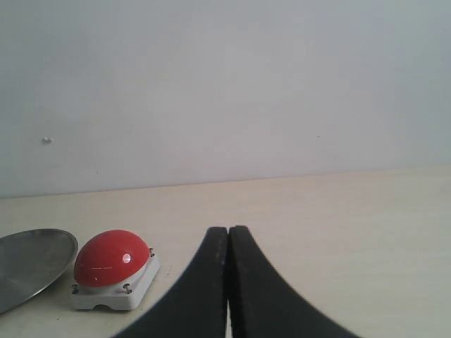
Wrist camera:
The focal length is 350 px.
the red button horizontal offset from tool tip (centimetres; use signs: + is right):
-12.8
the red button along-axis distance ahead of gripper (centimetres):
24.7
